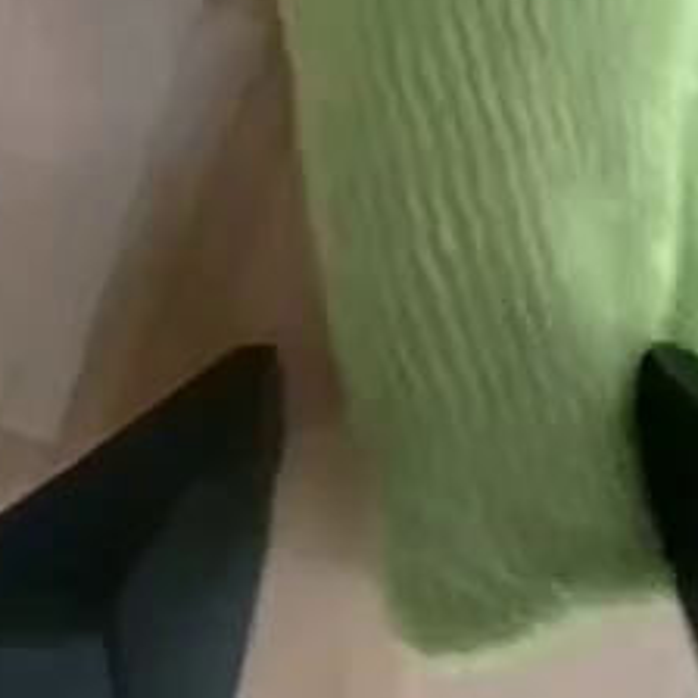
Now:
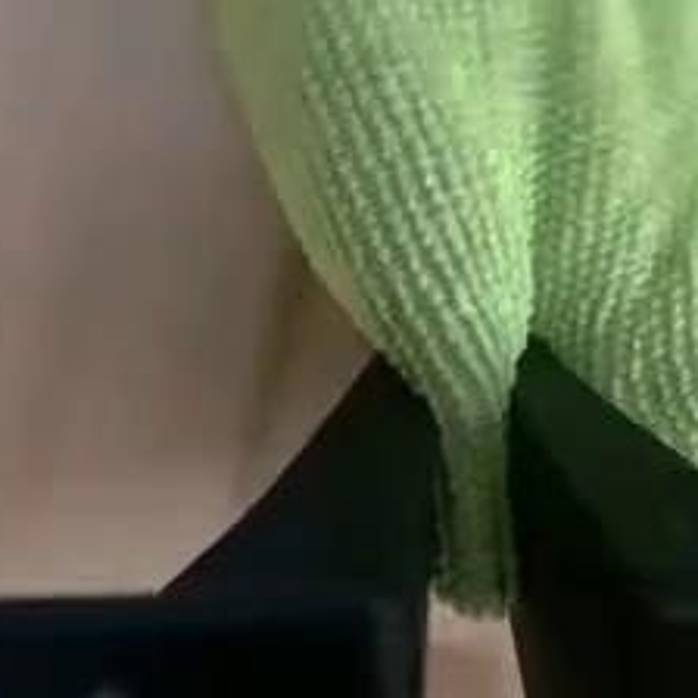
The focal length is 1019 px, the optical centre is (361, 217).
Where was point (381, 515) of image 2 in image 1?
on the gripper
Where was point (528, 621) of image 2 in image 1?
on the gripper
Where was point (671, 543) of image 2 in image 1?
on the gripper
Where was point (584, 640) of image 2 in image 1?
on the gripper
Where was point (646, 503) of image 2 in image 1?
on the gripper
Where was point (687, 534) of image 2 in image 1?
on the gripper
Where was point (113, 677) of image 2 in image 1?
on the gripper
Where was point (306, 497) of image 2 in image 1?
on the gripper
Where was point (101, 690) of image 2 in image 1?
on the gripper
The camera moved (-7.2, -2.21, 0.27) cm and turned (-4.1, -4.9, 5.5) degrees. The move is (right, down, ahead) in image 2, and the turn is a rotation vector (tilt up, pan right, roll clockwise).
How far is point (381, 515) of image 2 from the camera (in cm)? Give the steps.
Same point in image 1: it moves with the camera, so can't triangulate
Estimated depth ~ 6.8 cm
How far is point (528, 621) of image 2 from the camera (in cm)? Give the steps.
Same point in image 1: it moves with the camera, so can't triangulate
Estimated depth ~ 8.3 cm
